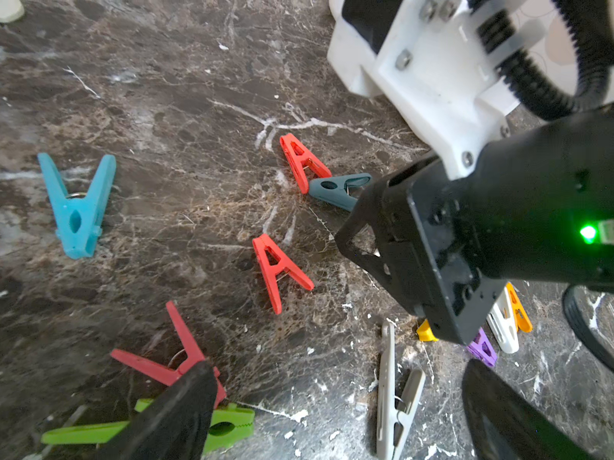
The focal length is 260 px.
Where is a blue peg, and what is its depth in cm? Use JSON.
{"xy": [328, 189], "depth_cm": 21.1}
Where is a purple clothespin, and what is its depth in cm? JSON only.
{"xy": [482, 350], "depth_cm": 22.4}
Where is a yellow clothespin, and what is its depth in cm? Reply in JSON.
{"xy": [520, 315], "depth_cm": 26.8}
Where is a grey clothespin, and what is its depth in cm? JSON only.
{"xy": [392, 416], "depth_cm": 16.7}
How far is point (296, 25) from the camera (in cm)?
27.1
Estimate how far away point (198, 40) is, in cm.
21.2
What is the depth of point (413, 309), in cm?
12.6
